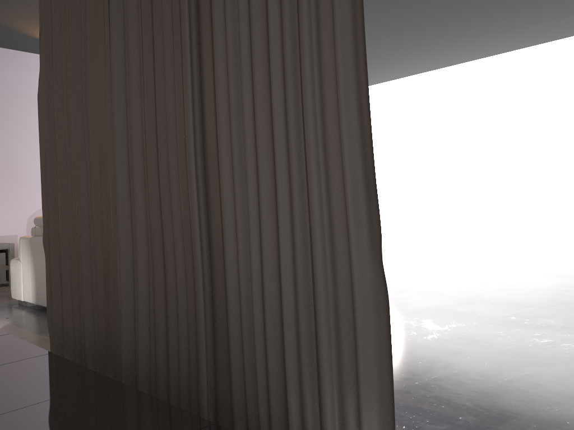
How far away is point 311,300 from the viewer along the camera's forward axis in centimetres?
124

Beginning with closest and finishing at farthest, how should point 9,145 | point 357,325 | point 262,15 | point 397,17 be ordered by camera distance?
point 357,325 → point 262,15 → point 397,17 → point 9,145

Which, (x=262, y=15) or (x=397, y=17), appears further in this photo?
(x=397, y=17)

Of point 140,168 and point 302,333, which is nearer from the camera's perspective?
point 302,333

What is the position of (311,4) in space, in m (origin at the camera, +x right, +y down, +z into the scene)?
(0.06, -0.45, 1.20)

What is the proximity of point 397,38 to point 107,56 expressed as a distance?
5.41 meters

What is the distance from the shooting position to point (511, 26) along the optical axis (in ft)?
20.8

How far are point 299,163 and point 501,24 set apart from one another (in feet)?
19.8

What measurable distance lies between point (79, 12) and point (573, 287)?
437 cm

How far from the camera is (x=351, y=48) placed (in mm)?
1108

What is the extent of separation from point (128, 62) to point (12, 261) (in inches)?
152

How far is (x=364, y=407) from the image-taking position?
109cm

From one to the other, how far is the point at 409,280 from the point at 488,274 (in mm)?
882

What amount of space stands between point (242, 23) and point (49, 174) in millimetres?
1434

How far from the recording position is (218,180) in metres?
1.47

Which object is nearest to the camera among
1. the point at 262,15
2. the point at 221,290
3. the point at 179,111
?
the point at 262,15

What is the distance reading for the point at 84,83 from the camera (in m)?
2.07

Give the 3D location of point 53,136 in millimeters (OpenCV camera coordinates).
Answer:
(-1096, -252, 2331)

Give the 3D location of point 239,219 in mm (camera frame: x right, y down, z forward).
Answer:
(-133, 81, 1393)

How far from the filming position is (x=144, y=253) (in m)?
1.78

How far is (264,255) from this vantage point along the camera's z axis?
4.28 ft

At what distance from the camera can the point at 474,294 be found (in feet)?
13.9

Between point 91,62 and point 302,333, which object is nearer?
point 302,333
